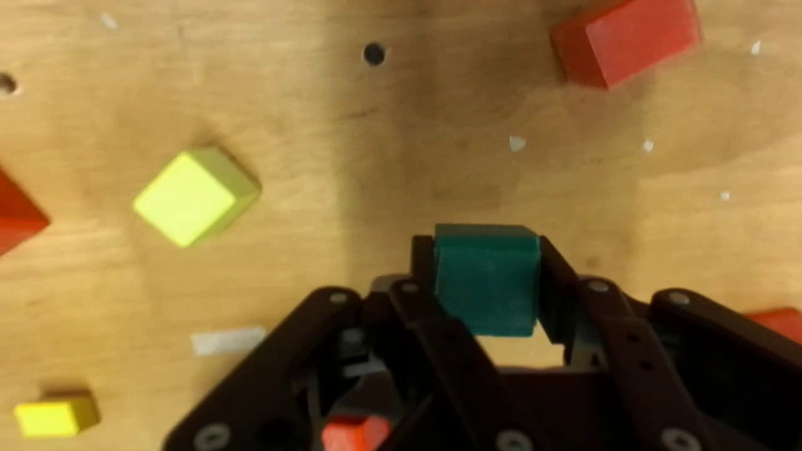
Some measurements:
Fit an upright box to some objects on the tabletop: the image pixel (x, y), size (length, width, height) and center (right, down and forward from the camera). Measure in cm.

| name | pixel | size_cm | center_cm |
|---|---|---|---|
| yellow block | [201, 191] | [3.7, 3.3, 3.0] | [-8.7, -1.4, 20.4] |

